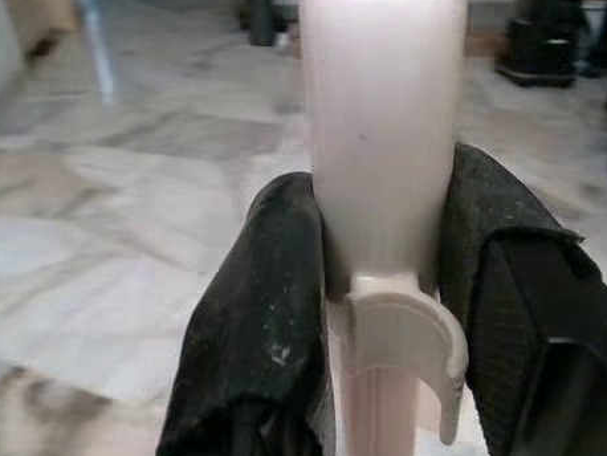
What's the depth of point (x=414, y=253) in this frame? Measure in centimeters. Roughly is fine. 8 centimeters
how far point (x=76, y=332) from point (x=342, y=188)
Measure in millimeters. 1143 millimeters
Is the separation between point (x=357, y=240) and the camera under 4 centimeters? No
